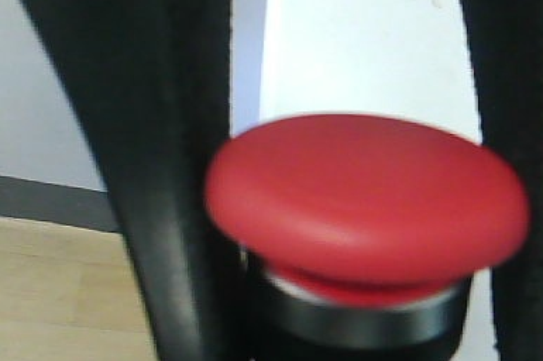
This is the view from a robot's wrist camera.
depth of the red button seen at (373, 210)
7.8 centimeters
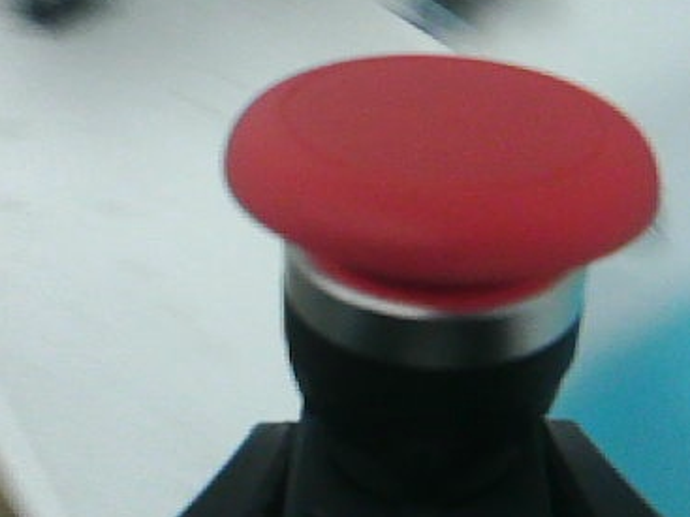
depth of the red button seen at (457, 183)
8.3 centimeters
